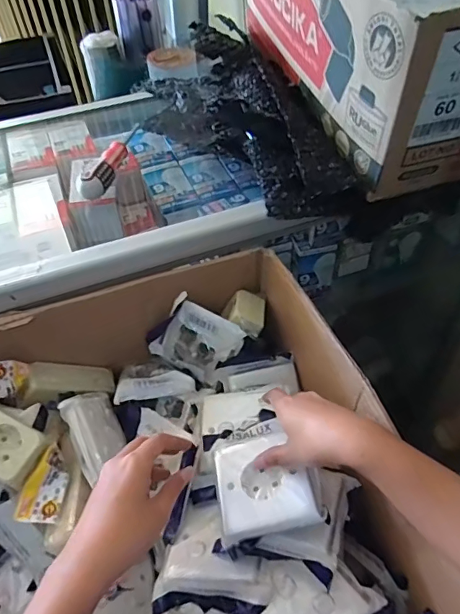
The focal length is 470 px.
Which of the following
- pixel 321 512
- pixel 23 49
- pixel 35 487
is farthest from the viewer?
pixel 23 49

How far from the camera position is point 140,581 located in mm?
509

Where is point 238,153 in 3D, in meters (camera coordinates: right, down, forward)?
(0.012, -0.210, 0.638)

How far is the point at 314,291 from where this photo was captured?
0.773 metres

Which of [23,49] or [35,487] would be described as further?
[23,49]

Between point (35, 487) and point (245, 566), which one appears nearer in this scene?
point (245, 566)

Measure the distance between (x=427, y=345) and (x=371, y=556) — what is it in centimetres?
74.4

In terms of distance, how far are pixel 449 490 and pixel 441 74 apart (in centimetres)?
36.3

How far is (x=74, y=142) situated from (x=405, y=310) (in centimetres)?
81.1

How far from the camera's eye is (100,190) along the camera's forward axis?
57.5 centimetres

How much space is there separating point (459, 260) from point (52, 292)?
787 mm

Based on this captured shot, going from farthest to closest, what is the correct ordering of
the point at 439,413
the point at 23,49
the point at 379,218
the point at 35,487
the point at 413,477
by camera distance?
the point at 23,49
the point at 439,413
the point at 379,218
the point at 35,487
the point at 413,477

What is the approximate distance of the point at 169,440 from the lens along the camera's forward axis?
40.3 centimetres

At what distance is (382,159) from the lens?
0.500 meters

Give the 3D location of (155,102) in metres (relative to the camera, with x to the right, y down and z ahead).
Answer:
(-0.124, -0.340, 0.775)

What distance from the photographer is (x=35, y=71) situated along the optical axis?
1.946 metres

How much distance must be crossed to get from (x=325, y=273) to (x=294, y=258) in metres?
0.063

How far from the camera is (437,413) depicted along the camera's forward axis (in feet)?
3.820

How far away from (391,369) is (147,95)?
2.846 feet

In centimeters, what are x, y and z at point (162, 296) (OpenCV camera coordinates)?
(-8.6, -1.4, 58.7)

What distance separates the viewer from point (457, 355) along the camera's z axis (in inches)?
41.97

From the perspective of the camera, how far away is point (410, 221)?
751 millimetres
